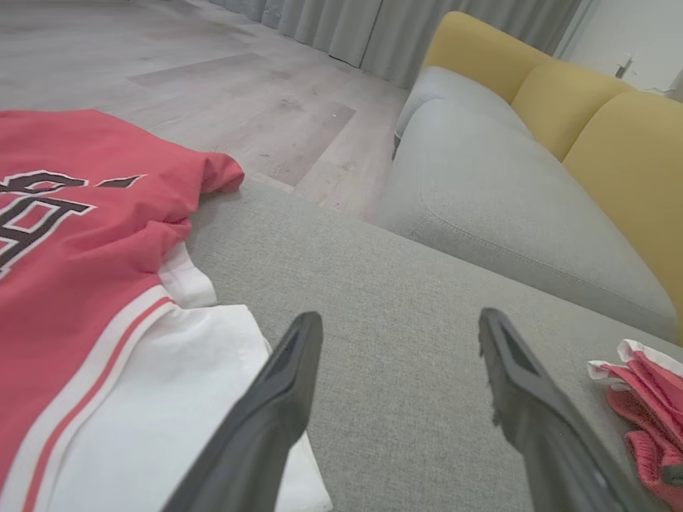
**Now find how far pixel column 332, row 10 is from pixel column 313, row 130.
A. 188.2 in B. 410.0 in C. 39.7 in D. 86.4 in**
D

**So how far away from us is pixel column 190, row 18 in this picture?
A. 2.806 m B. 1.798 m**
A

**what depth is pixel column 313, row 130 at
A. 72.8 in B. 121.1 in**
A

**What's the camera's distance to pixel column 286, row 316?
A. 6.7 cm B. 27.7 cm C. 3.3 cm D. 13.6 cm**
B

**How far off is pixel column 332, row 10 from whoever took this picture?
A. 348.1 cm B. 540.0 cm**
A

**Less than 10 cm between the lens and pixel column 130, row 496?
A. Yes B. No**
B

